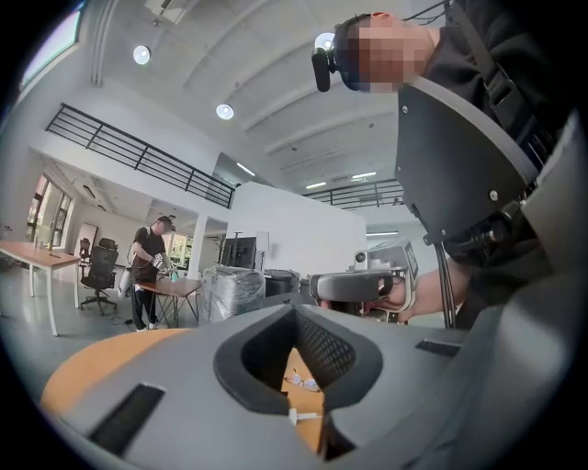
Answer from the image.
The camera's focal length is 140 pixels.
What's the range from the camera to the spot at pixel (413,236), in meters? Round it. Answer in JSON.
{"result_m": 3.82}
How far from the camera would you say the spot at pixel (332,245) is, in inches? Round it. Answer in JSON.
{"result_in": 106}
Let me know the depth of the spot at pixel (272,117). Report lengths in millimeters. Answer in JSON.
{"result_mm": 4656}
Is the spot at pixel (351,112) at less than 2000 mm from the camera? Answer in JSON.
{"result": false}
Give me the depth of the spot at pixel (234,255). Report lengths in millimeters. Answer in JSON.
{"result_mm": 3366}
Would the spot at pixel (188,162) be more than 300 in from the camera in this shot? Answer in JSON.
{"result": false}
